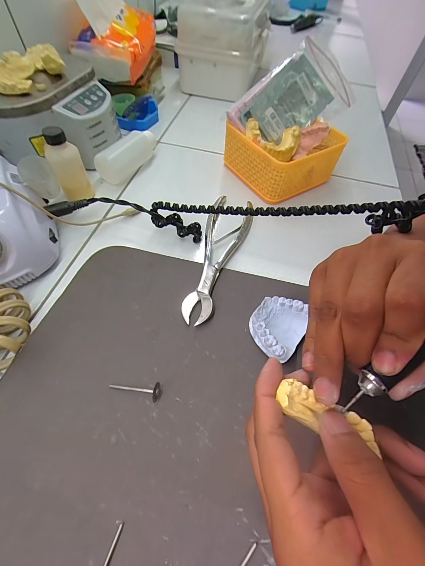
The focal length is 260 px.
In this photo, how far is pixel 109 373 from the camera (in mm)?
229

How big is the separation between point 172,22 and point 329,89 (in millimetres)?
413

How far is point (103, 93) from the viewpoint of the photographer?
36.6 cm

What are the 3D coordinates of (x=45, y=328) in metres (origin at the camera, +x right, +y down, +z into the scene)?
(-0.155, 0.042, 0.240)

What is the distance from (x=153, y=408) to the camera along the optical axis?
0.22 m

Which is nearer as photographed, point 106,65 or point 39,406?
point 39,406

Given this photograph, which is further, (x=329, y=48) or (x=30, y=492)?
(x=329, y=48)

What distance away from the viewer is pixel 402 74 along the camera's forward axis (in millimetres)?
1814

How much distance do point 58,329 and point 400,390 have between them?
267 millimetres

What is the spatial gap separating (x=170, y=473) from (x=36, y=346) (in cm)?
15.6

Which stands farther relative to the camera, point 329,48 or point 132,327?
point 329,48

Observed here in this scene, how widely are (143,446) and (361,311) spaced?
18.3 cm

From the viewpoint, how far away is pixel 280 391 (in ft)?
0.49

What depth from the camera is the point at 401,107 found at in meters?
2.08

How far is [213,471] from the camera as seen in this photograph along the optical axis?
0.19m

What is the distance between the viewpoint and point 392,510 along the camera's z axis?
10.4 centimetres

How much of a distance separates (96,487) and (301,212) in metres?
0.28

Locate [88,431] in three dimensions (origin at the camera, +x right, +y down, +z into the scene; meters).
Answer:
(-0.097, 0.116, 0.201)

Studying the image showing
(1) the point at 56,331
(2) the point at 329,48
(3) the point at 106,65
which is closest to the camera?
(1) the point at 56,331

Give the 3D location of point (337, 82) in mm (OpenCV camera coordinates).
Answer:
(183, -292, 378)

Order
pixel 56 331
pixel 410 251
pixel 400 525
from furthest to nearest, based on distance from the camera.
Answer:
pixel 56 331
pixel 410 251
pixel 400 525

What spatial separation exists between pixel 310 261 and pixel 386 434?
19.9cm

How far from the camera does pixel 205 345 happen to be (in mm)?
249
